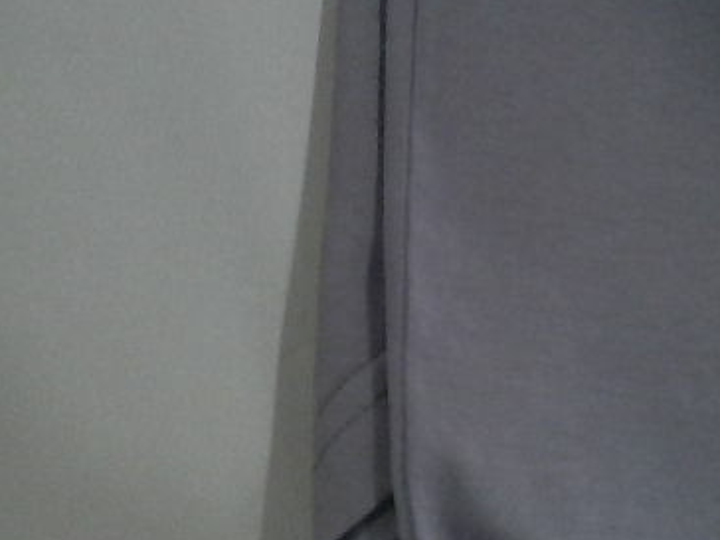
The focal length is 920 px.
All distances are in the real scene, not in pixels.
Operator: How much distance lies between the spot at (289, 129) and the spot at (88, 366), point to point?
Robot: 2.5 in
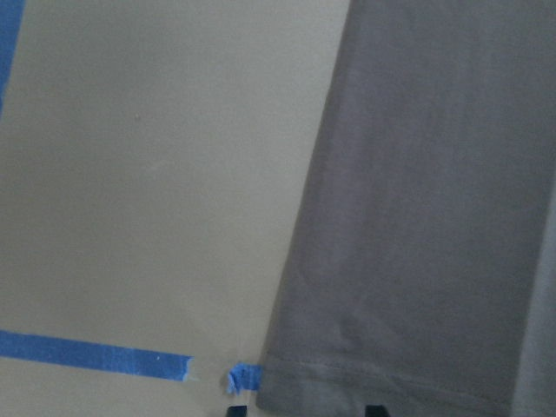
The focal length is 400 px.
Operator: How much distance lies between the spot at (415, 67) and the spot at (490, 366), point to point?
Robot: 5.2 in
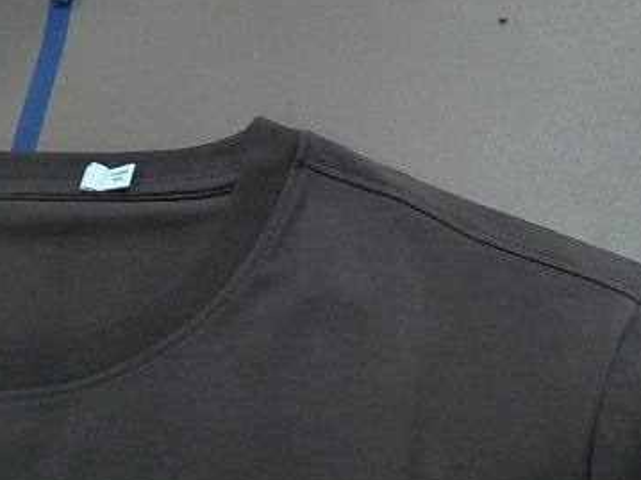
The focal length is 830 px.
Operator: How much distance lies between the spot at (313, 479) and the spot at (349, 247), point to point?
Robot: 3.2 in
